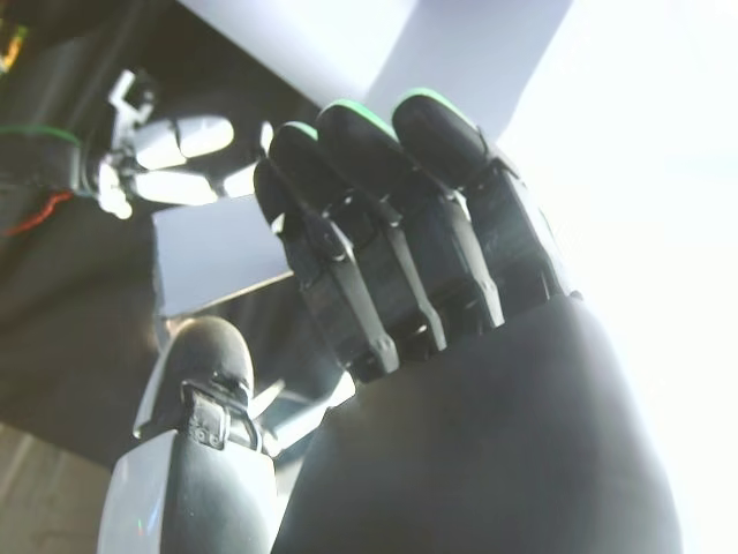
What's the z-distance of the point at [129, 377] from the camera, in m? The distance between the lens and the point at [129, 377] is 0.83 metres.
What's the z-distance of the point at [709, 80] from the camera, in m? The distance between the lens and the point at [709, 80] is 0.25 metres.
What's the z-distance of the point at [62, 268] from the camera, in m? The distance between the lens and the point at [62, 268] is 0.75 metres.
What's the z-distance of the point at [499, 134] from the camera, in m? The distance between the lens and the point at [499, 134] is 0.18 metres.
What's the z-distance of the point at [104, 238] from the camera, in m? The distance between the lens and the point at [104, 238] is 0.76 metres.
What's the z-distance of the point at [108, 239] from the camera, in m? The distance between the lens and the point at [108, 239] is 0.77 metres.
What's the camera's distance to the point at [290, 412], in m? The z-distance from the camera to the point at [290, 412] is 0.60 metres.
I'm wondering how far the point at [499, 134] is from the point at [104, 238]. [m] The segment joining the point at [104, 238] and the point at [499, 134] has a length of 0.86 metres.
